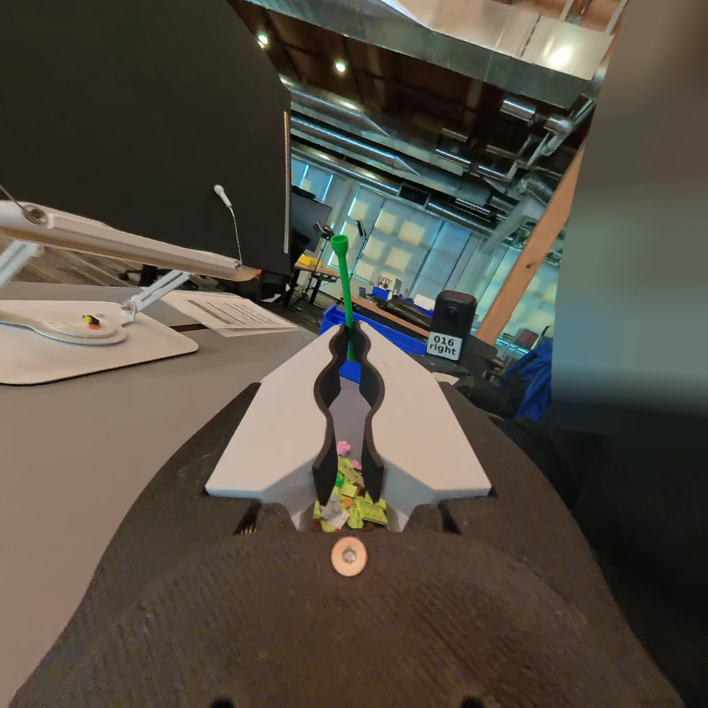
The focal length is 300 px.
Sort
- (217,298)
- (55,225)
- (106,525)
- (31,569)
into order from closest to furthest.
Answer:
(31,569) < (106,525) < (55,225) < (217,298)

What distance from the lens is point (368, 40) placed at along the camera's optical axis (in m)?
2.42

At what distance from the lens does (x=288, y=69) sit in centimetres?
441.3

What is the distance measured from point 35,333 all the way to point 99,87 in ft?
0.79

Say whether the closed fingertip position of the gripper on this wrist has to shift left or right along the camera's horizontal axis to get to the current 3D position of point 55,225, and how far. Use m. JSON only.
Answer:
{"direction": "left", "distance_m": 0.209}

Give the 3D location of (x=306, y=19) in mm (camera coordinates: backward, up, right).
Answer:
(-2499, 2812, -402)

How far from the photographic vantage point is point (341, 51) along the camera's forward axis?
11.823 feet

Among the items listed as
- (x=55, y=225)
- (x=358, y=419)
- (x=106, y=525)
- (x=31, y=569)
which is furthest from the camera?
(x=358, y=419)

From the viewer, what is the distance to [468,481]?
0.07 metres

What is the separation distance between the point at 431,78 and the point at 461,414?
4631 mm

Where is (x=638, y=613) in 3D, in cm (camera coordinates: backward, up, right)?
(-23.1, -20.1, 22.1)

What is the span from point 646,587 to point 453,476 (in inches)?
12.34

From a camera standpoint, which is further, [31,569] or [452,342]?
[452,342]

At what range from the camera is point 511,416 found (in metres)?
2.03

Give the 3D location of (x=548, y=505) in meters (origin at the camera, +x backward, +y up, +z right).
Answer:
(-0.062, -0.031, 0.040)

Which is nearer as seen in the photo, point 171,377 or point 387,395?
point 387,395

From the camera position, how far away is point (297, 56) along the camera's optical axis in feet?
13.32

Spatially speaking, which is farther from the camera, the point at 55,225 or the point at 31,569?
the point at 55,225

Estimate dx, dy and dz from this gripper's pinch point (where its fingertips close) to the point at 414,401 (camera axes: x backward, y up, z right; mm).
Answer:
(65, -28, 18)

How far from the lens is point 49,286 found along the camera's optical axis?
423 millimetres

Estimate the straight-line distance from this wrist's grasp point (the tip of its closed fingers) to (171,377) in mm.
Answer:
290

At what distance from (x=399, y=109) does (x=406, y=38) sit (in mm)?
2292

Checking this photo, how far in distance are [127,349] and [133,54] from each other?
0.934 feet

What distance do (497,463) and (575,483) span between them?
0.42 m

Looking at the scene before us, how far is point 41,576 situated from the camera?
0.478 feet

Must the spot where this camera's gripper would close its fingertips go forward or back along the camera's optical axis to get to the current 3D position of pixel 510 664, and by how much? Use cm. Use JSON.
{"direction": "back", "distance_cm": 11.3}

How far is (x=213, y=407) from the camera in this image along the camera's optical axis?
1.073 feet
